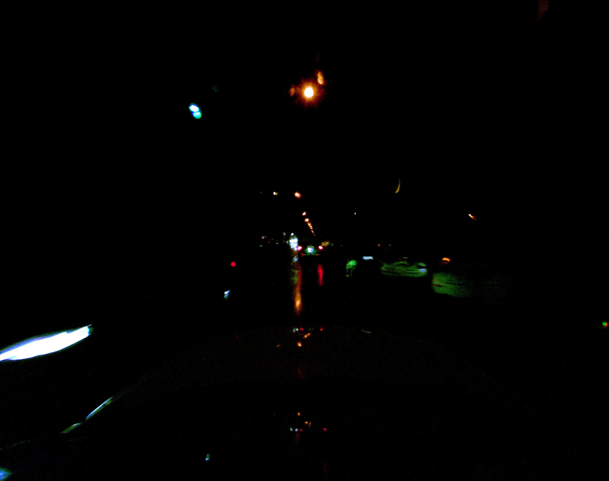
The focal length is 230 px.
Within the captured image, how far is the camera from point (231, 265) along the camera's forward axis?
6.19 metres

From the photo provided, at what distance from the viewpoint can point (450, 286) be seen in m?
4.36

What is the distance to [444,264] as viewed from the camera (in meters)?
4.51

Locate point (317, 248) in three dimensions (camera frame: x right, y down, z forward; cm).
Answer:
(62, 69, 1722)

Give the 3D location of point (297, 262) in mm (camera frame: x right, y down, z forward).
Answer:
(-771, 1508, 14974)

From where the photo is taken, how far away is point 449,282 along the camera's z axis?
440 centimetres

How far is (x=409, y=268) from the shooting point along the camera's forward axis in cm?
661

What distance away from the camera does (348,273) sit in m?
8.93

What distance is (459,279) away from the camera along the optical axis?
4.29 meters

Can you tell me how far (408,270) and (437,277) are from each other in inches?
77.8

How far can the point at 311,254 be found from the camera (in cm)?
1717

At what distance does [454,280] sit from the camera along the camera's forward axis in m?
4.32

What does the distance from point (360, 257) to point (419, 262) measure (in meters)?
3.59

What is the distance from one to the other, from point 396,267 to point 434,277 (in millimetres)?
2323

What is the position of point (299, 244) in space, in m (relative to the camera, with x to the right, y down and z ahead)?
(-0.73, 0.40, 17.27)
